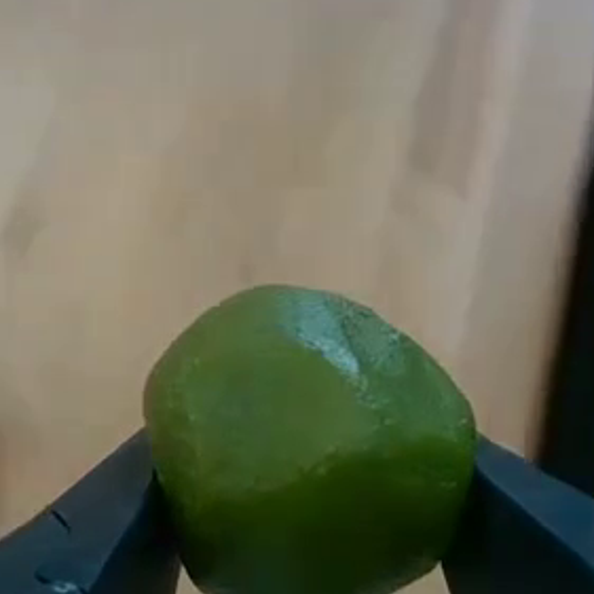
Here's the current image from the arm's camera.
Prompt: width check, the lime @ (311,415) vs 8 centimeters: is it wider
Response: No

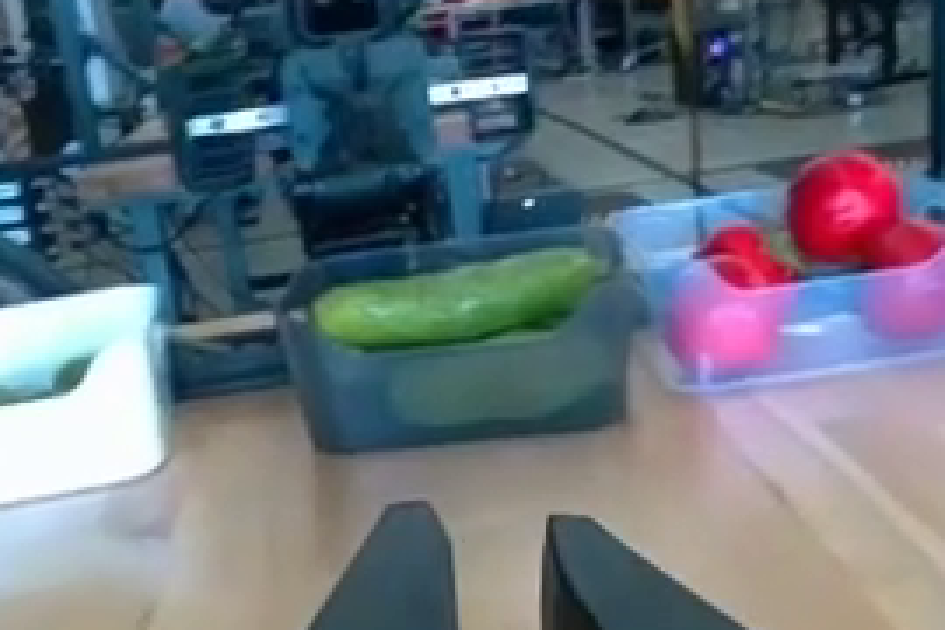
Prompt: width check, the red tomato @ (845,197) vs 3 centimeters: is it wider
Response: Yes

